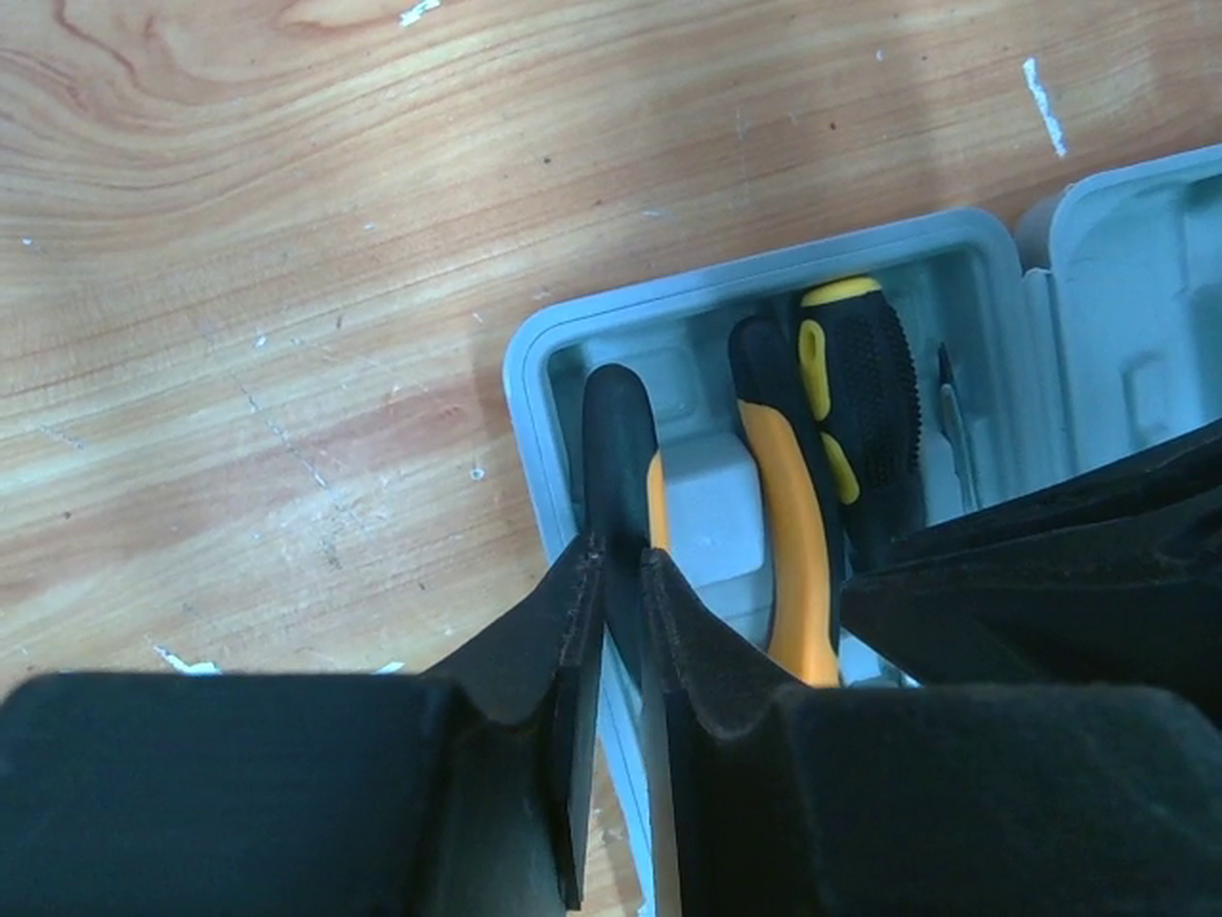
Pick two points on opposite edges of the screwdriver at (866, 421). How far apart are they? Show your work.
True size ≈ 2.2 cm
Opposite edges: (821, 434), (919, 407)
Size in pixels = √((919 - 821)² + (434 - 407)²) = 102 px
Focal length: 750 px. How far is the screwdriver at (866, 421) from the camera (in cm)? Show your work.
Depth = focal length · true size / size in pixels = 750 · 2.2 / 102 = 16.2 cm
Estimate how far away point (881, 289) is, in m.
0.18
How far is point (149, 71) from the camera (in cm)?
15.4
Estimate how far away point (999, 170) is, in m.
0.19
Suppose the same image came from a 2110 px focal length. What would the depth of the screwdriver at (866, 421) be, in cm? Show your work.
Depth = focal length · true size / size in pixels = 2110 · 2.2 / 102 = 45.5 cm
